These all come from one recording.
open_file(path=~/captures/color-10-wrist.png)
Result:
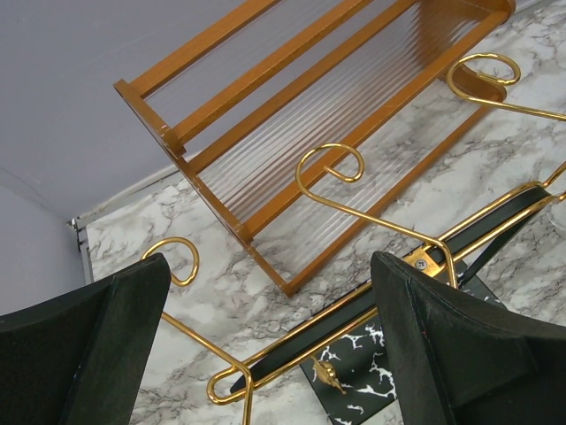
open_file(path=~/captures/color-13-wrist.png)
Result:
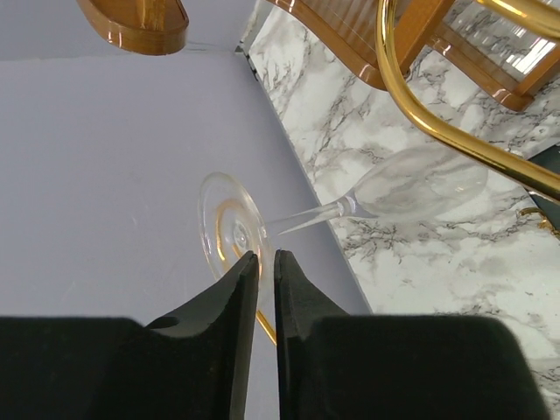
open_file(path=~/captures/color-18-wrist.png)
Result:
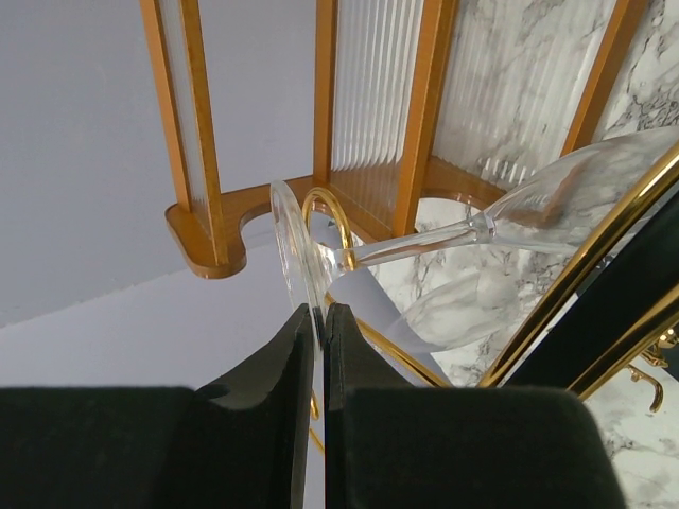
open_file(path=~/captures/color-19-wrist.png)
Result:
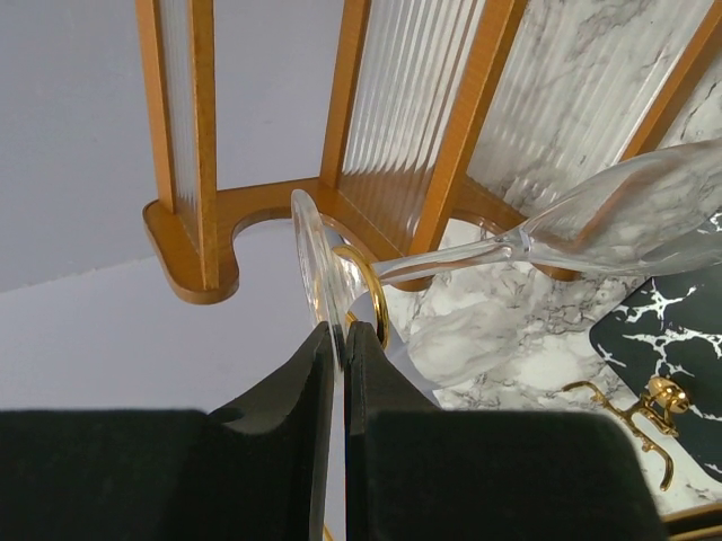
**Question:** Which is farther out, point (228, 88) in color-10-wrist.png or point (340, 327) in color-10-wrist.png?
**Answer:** Point (228, 88) in color-10-wrist.png

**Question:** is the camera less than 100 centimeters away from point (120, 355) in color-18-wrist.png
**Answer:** Yep

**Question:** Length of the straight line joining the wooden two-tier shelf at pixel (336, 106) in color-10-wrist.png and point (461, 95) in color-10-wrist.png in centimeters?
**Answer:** 31.6 centimeters

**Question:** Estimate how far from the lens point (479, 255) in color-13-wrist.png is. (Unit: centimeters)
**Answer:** 36.0 centimeters

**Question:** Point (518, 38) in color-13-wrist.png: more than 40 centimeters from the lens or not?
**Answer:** Nope

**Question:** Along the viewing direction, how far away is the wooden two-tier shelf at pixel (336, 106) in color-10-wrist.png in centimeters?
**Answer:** 57.2 centimeters

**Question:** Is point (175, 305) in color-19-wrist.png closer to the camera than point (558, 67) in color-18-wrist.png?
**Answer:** Nope

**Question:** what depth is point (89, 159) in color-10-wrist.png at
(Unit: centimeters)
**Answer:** 59.6 centimeters

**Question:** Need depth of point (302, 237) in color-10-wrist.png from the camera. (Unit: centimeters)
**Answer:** 55.3 centimeters

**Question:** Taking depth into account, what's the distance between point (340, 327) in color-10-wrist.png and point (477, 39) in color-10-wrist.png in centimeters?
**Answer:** 45.6 centimeters

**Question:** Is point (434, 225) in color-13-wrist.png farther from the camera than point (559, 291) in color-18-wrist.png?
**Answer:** Yep

